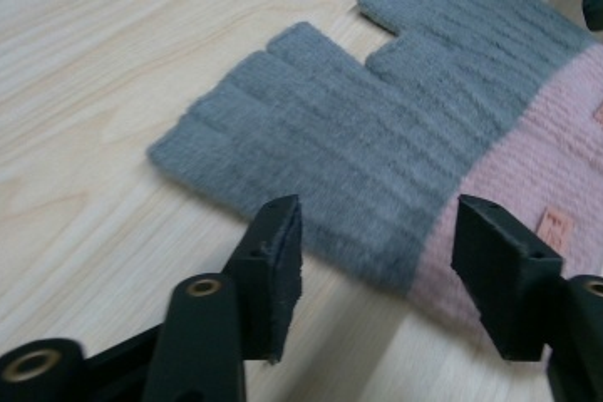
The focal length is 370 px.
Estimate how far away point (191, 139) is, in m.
0.133
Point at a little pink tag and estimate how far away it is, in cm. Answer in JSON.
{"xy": [555, 230], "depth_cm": 12.9}
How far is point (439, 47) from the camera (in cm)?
17.0
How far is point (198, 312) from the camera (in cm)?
6.0
